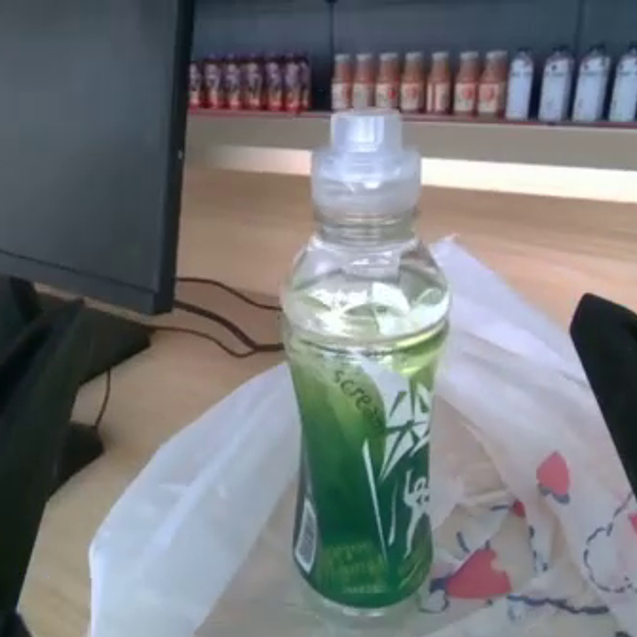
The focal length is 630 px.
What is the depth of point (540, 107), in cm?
176.4
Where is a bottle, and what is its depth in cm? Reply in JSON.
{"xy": [366, 291], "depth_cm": 17.0}
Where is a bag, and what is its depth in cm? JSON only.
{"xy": [548, 582], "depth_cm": 29.4}
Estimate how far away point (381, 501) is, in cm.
20.6
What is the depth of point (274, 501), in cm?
28.7
